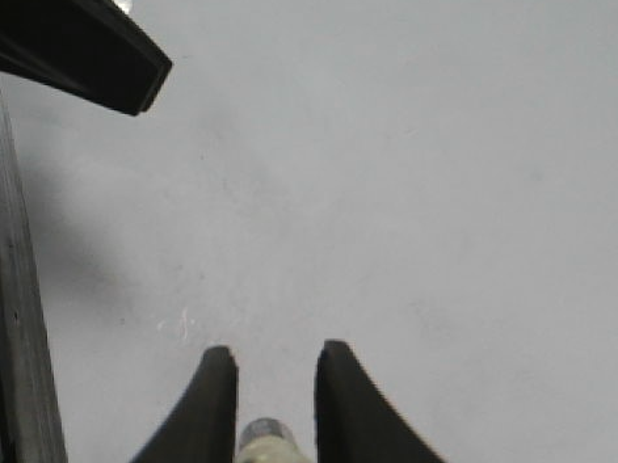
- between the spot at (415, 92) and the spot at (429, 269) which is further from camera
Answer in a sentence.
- Of the spot at (415, 92) and the spot at (429, 269), the camera is farther from the spot at (415, 92).
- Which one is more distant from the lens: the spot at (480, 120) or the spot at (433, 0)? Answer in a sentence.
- Between the spot at (480, 120) and the spot at (433, 0), the greater distance from the camera belongs to the spot at (433, 0).
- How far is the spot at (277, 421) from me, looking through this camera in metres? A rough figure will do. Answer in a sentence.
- In camera coordinates, the spot at (277, 421) has a depth of 0.26 m.
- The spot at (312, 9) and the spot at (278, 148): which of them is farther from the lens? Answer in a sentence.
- Comparing the spot at (312, 9) with the spot at (278, 148), the object at greater depth is the spot at (312, 9).
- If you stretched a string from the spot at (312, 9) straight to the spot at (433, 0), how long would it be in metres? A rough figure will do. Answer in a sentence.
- From the spot at (312, 9) to the spot at (433, 0) it is 0.08 m.
